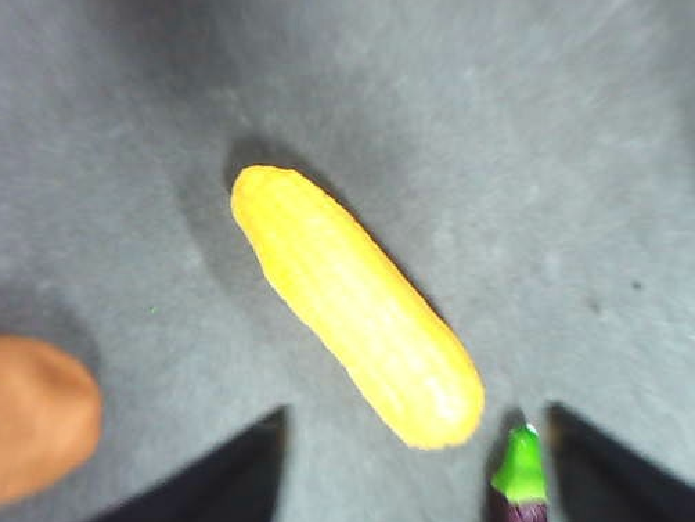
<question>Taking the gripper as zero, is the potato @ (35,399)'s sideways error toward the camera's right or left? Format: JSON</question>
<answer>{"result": "left"}</answer>
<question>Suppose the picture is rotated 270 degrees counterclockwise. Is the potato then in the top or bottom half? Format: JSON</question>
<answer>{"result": "top"}</answer>
